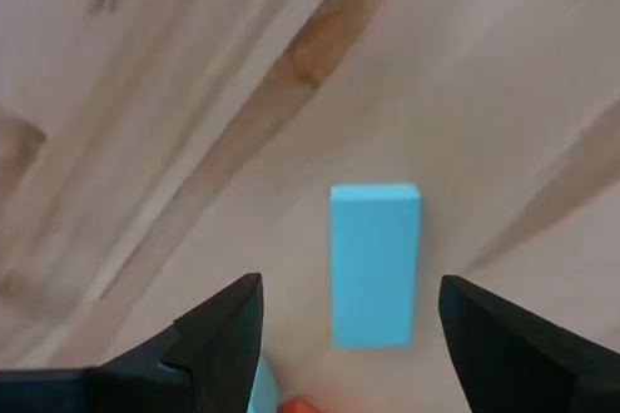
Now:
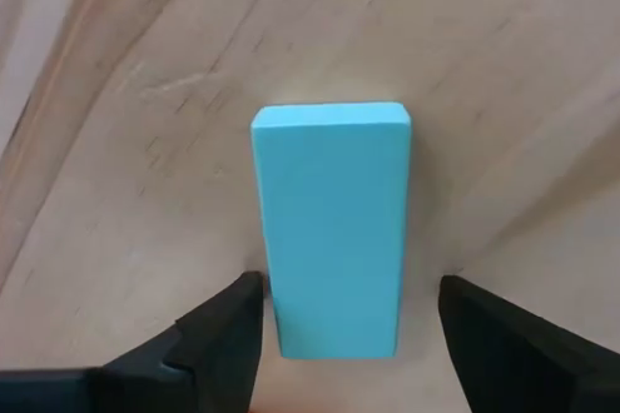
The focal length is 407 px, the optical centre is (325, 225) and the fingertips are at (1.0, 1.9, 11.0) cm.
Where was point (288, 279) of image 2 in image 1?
[342, 291]
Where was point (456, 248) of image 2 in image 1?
[451, 267]
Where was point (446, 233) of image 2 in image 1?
[444, 258]
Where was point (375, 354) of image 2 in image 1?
[394, 343]
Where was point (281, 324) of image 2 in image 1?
[334, 322]
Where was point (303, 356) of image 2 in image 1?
[346, 344]
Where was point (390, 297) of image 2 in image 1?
[405, 303]
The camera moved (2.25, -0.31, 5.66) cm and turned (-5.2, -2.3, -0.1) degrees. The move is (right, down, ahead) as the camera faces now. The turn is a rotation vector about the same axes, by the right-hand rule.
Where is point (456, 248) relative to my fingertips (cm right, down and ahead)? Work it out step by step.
Same point in image 1: (451, 267)
Lens distortion: small, but the parallax is too slight for a reliable depth
Depth ≈ 10.3 cm
Right of the camera = (x − centre x) × depth / focal length = (456 − 325) × 10.3 / 407 = 3.3 cm
Down from the camera = (y − centre y) × depth / focal length = (248 − 225) × 10.3 / 407 = 0.6 cm
From the fingertips = (right, down, depth) − fingertips = (3.3, 0.6, 10.3) − (1.0, 1.9, 11.0) = (2.3, -1.3, -0.7) cm
Between the fingers? maybe
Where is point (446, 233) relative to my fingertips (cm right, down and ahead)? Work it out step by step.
Same point in image 1: (444, 258)
Lens distortion: small, but the parallax is too slight for a reliable depth
Depth ≈ 10.1 cm
Right of the camera = (x − centre x) × depth / focal length = (446 − 325) × 10.1 / 407 = 3.0 cm
Down from the camera = (y − centre y) × depth / focal length = (233 − 225) × 10.1 / 407 = 0.2 cm
From the fingertips = (right, down, depth) − fingertips = (3.0, 0.2, 10.1) − (1.0, 1.9, 11.0) = (2.0, -1.7, -0.9) cm
Between the fingers? no
